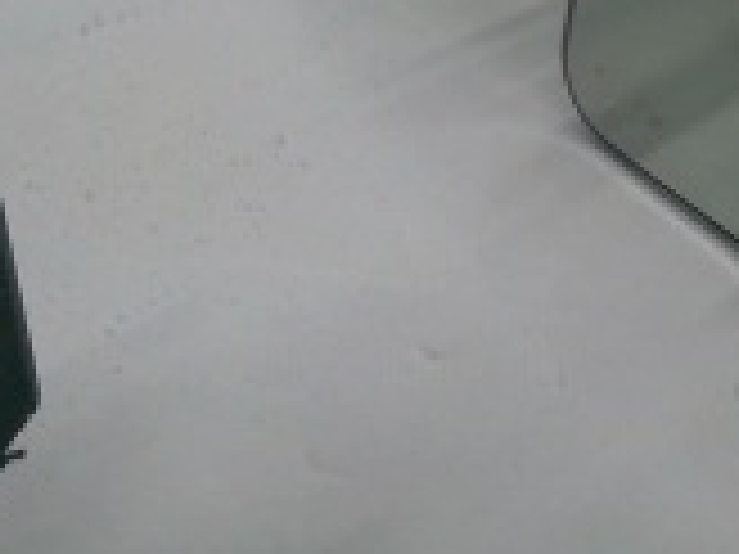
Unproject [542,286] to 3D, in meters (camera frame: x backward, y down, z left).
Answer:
(-0.150, 0.001, -0.027)

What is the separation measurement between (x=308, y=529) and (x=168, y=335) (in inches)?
1.43

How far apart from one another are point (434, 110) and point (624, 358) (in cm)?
6.0

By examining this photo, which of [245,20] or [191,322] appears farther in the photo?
[245,20]

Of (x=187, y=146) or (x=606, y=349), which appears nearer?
(x=606, y=349)

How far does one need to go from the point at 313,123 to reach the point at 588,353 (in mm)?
64

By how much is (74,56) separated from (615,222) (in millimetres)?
101

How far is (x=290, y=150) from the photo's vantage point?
0.550ft

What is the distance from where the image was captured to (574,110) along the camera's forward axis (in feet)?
0.581

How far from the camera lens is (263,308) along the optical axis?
5.74 inches

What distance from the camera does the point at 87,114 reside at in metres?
0.172

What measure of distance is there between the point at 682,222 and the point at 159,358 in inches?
3.39

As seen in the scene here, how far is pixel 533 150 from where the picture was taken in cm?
17.0

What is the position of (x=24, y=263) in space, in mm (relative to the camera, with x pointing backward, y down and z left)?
(-150, -2, 51)

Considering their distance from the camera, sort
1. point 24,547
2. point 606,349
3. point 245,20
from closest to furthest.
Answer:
point 24,547, point 606,349, point 245,20

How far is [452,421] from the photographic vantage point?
0.134m

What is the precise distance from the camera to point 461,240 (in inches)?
6.13

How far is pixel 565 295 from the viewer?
0.149 metres

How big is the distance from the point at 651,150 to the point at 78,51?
0.342ft

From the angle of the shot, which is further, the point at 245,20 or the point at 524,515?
the point at 245,20

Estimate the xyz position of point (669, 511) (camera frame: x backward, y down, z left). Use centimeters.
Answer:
(-12.6, 3.1, -4.0)

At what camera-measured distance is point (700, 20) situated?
0.139m

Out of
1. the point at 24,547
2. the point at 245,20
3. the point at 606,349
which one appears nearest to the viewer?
the point at 24,547
